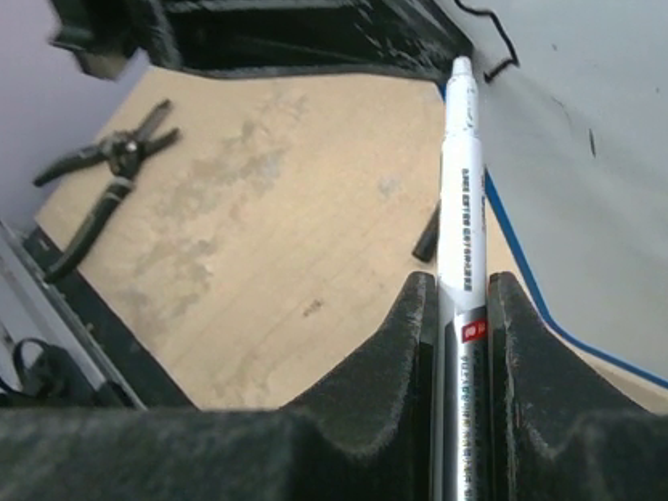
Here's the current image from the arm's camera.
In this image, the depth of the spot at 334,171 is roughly 47.5 cm.
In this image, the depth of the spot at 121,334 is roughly 54.1 cm.
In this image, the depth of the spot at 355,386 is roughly 8.9 cm.
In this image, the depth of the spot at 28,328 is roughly 60.7 cm.
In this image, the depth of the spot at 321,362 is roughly 41.7 cm.
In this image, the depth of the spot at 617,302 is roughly 24.9 cm.
